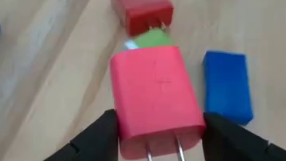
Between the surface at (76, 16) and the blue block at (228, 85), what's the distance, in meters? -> 0.17 meters
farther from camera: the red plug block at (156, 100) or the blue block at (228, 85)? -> the blue block
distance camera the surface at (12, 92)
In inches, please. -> 8 inches
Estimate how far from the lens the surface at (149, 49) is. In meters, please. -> 0.11 meters
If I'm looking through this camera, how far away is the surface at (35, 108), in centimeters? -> 21 centimeters
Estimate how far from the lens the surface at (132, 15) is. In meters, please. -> 0.23 meters
